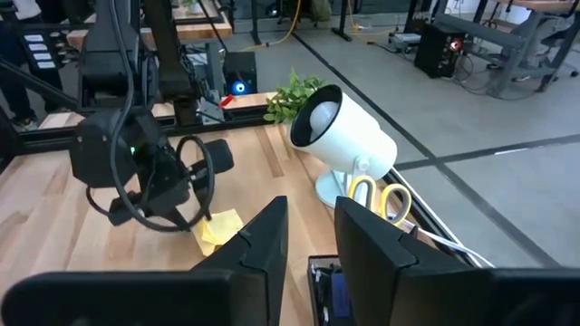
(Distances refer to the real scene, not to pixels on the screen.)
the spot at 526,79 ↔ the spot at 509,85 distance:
0.32 m
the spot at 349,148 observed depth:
0.43 m
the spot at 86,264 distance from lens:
0.42 m
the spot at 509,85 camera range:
3.13 m
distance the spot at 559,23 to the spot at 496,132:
1.40 m
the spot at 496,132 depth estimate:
2.37 m
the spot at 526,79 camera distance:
3.25 m
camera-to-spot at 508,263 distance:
1.40 m
